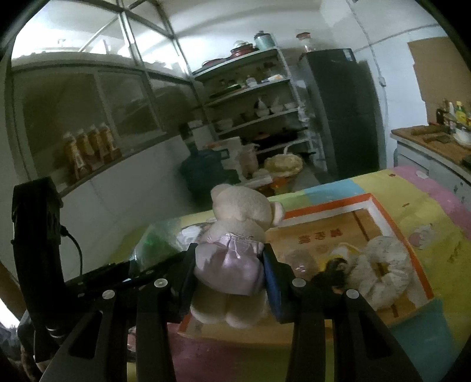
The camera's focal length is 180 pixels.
Q1. What gripper opening do I need for the lilac dress? (Unit: inches) Just the number.
A1. 1.5

Q2. The fluffy white scrunchie — depth? (Unit: inches) Just the number.
A2. 6.6

